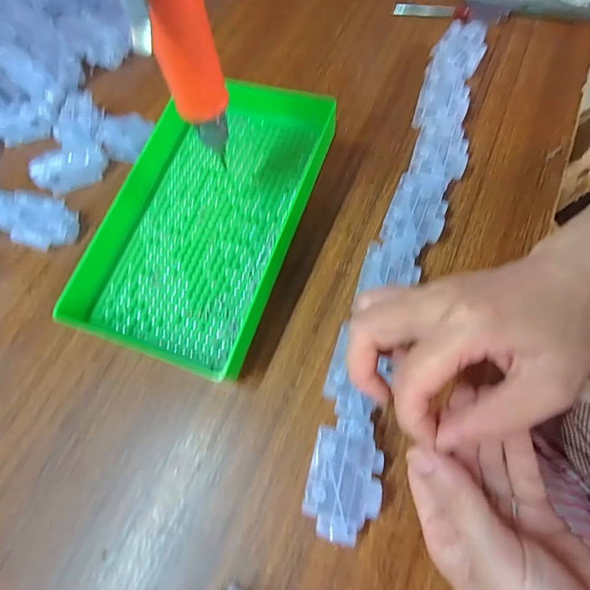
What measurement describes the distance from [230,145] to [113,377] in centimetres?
22.4

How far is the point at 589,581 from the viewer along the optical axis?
7.13 inches

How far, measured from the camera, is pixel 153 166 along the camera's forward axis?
0.337 metres

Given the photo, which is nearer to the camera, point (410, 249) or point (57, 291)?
point (410, 249)

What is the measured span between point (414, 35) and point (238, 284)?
0.361m

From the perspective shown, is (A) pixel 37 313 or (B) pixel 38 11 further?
(B) pixel 38 11

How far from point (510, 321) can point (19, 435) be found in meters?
0.340

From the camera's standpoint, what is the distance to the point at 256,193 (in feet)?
1.099

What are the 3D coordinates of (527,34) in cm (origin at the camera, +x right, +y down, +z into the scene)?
(25.5, -28.6, 42.6)

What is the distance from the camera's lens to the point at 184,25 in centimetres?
20.3

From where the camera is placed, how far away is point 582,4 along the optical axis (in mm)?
414

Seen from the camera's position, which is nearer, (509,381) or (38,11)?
(509,381)

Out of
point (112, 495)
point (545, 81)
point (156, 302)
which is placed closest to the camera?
point (112, 495)

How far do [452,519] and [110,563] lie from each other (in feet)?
0.710

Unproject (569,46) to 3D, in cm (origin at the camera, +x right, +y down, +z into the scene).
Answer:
(28.4, -25.7, 40.1)

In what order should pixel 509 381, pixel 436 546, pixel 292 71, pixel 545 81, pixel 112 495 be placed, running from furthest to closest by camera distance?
pixel 292 71
pixel 545 81
pixel 112 495
pixel 436 546
pixel 509 381

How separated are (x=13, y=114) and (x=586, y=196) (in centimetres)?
78.1

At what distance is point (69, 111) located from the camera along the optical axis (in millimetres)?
412

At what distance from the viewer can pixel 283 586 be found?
23.9cm

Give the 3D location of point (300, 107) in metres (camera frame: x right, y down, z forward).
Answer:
(0.005, -0.160, 0.331)

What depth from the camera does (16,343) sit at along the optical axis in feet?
1.078

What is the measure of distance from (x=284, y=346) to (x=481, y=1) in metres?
0.451

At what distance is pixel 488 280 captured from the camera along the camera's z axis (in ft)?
0.634
